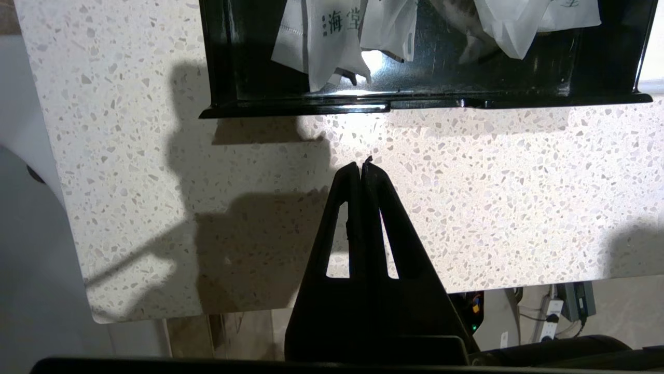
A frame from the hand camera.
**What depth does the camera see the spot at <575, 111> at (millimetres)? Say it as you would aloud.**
Two hundred twelve millimetres

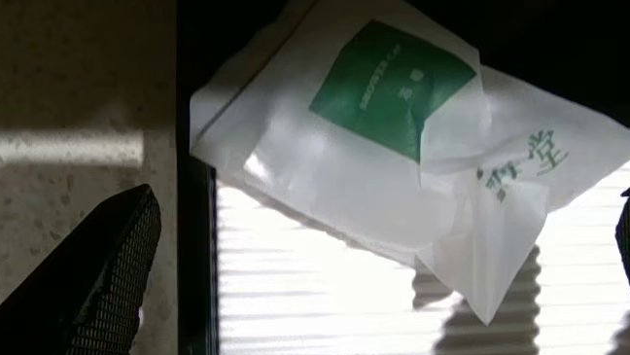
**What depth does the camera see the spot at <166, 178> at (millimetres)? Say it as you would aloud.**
Two hundred thirteen millimetres

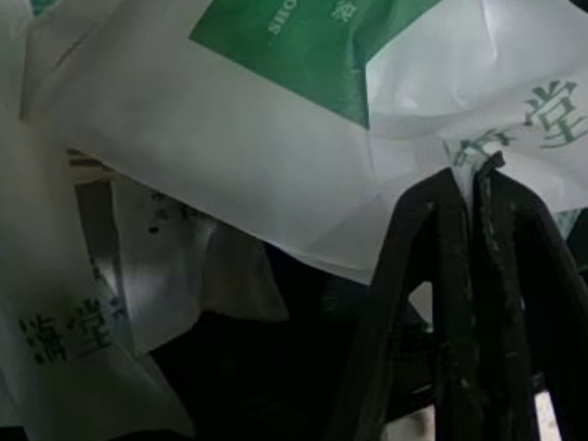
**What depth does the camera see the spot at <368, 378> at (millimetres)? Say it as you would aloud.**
Ninety-eight millimetres

